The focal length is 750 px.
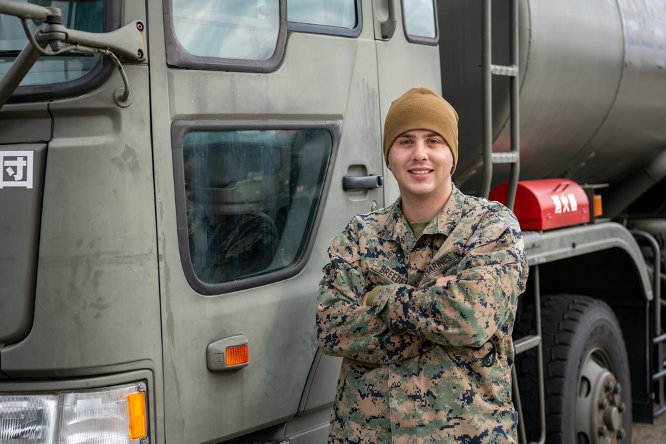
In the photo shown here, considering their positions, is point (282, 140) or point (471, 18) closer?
point (282, 140)

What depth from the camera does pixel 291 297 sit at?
7.30 ft

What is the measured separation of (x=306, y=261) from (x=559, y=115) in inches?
73.9

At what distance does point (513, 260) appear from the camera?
2.01 metres

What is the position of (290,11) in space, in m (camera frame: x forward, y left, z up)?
(2.23, 0.13, 0.62)

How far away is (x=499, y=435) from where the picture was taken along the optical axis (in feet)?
6.46

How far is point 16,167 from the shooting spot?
182 cm

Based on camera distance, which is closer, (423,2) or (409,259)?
(409,259)

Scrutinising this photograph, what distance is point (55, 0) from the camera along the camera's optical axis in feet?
6.19

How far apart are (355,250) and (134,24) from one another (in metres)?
0.85

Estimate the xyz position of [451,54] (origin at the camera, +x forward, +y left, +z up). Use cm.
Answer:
(323, -51, 72)

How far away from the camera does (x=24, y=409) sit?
6.00 feet

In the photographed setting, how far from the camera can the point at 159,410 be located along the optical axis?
190 cm

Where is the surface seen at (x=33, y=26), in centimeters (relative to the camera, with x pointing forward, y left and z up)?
(193, 77, 50)

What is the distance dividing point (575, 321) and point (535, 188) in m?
0.69

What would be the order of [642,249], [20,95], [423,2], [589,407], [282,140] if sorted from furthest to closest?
[642,249]
[589,407]
[423,2]
[282,140]
[20,95]

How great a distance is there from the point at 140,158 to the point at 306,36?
684mm

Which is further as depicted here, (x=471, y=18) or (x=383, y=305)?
(x=471, y=18)

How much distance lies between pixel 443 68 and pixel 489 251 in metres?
1.44

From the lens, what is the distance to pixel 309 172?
229 centimetres

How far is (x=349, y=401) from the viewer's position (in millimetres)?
2068

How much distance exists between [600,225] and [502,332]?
6.57 ft

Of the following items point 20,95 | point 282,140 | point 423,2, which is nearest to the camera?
point 20,95
